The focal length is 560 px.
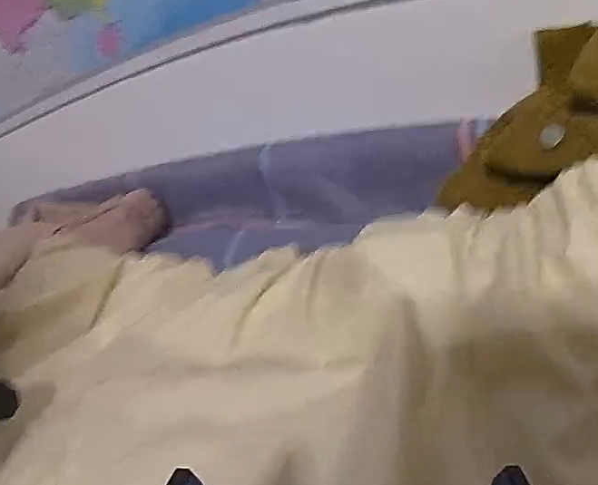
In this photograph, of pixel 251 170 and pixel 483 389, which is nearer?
pixel 483 389

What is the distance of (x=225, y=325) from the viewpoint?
21.7cm

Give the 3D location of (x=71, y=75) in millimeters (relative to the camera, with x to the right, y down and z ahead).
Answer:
(-203, -154, 456)

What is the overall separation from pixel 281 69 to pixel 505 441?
0.977ft

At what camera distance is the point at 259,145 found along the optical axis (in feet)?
1.343

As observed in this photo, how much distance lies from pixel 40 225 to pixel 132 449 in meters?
0.438

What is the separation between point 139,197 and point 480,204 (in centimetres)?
30.7

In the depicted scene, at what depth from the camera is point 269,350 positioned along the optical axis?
0.637ft

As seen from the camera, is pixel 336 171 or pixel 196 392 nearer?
pixel 196 392

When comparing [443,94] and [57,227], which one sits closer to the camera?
[443,94]

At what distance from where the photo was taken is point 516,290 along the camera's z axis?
160 mm

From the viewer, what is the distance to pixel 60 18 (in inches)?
16.77

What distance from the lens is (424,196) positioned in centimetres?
32.4

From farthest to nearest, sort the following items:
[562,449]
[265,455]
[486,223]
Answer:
1. [486,223]
2. [265,455]
3. [562,449]

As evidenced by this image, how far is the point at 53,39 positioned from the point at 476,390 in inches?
18.16

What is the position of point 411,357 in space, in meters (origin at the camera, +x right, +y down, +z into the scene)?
(0.033, 0.034, 0.160)

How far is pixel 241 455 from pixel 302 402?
0.082ft

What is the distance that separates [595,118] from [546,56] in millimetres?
84

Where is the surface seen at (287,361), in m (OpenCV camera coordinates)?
(-0.004, 0.040, 0.185)

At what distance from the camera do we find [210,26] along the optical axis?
1.208 feet

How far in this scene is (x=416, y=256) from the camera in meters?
0.190

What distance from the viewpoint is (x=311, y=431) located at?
153mm

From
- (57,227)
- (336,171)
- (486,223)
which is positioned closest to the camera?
(486,223)
